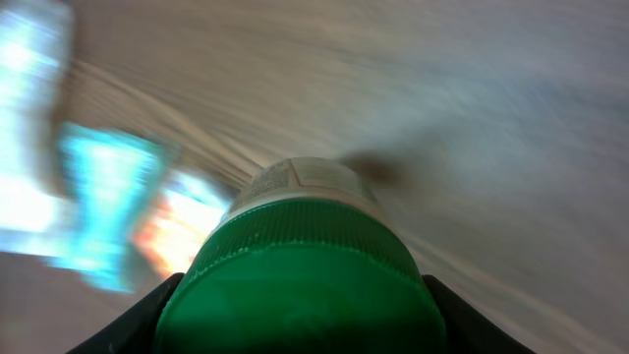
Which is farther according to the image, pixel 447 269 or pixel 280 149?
pixel 280 149

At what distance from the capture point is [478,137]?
7.28 inches

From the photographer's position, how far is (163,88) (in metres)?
0.260

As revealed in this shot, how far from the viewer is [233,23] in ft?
0.770

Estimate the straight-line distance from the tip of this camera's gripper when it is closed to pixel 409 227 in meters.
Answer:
0.123

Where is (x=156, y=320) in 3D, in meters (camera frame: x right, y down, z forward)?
(-0.032, 0.030, 0.065)

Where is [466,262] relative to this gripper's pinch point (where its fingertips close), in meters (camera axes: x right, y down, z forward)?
(0.093, 0.017, 0.096)

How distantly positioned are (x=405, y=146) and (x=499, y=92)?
0.059 m

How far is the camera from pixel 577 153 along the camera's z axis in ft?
0.555

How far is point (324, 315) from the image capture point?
0.198 feet

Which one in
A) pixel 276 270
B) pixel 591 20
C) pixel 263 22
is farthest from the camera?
pixel 263 22

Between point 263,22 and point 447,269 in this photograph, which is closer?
point 447,269

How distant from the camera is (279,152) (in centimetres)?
22.8

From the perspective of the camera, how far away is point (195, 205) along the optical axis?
239mm

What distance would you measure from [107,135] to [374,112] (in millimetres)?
220

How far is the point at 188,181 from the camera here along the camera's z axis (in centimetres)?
25.1

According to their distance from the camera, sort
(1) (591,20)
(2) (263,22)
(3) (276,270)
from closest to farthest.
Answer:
1. (3) (276,270)
2. (1) (591,20)
3. (2) (263,22)

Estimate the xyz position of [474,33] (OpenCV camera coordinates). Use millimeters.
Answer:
(94, -82, 183)

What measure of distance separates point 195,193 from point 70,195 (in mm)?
127

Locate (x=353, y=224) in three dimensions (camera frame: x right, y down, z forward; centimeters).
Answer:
(0.9, 1.0, 6.8)

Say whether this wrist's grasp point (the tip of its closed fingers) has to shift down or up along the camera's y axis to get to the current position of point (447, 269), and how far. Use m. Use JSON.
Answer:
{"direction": "down", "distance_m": 0.023}

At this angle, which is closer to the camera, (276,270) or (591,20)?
(276,270)

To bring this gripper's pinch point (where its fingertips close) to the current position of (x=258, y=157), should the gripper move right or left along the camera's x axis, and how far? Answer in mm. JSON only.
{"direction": "left", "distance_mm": 39}

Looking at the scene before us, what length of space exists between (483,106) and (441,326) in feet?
0.515

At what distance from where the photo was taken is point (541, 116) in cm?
17.4

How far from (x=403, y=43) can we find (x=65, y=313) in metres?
0.396

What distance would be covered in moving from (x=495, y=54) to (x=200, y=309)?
7.77 inches
